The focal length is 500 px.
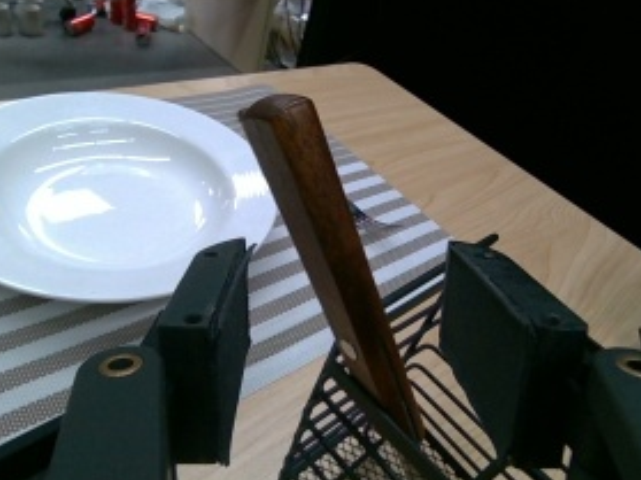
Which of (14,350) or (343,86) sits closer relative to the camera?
(14,350)

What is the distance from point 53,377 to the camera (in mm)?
244

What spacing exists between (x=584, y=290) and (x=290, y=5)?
6.472ft

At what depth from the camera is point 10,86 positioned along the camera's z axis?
1.602m

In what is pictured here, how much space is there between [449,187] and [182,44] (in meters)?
1.980

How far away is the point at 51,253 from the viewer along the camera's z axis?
293 millimetres

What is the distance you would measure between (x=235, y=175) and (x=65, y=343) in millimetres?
159

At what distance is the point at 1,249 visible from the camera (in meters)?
0.255

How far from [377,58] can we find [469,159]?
1.097 metres

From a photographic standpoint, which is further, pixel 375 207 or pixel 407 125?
pixel 407 125

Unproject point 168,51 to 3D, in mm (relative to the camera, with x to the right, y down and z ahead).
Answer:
(-631, -784, 2068)

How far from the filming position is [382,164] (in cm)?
48.7

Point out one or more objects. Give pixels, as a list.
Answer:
- brown wooden handle [322,237]

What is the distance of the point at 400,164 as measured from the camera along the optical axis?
49.5cm

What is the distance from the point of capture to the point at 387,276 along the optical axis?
36.6 cm

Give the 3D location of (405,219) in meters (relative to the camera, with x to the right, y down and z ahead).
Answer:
(0.072, -0.017, 0.426)

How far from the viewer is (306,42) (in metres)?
1.590

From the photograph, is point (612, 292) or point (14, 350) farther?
point (612, 292)
